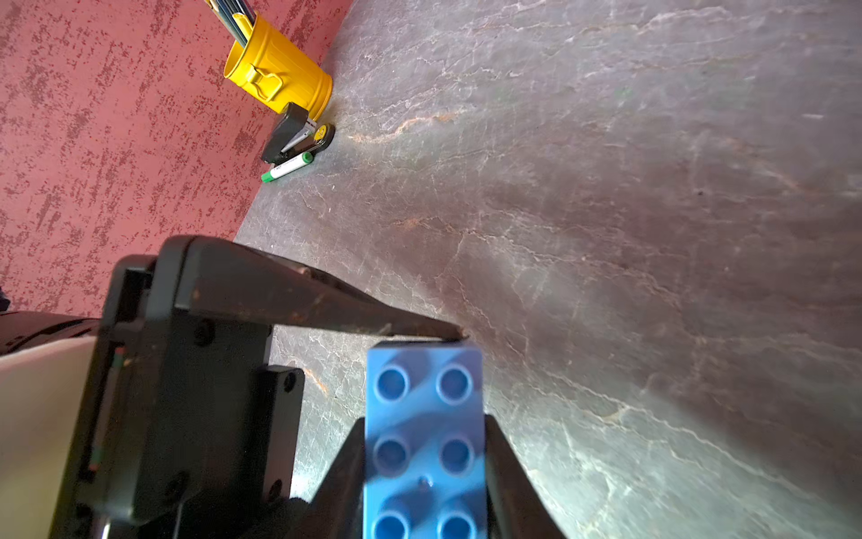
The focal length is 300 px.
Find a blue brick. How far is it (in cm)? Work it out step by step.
Pixel: (426, 497)
Endpoints: (365, 440), (484, 440)
Apparent span = 484 - 365 = 119 px
Real span ≈ 3.1 cm
Depth = focal length × real span / apparent span = 300 × 3.1 / 119 = 7.8 cm
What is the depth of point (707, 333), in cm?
13.5
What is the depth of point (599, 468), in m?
0.146
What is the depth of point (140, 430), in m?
0.078
